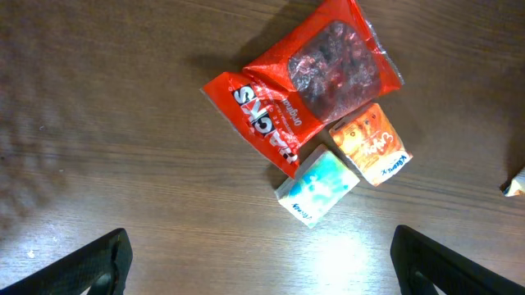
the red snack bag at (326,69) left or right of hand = right
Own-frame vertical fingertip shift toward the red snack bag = up
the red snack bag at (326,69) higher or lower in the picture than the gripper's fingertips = higher
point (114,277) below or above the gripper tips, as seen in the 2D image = below
